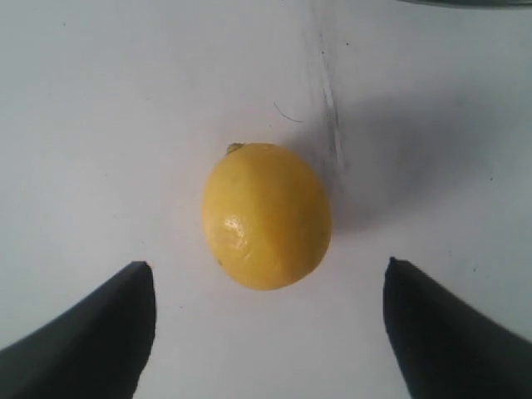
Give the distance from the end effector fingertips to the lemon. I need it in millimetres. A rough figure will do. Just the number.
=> 47
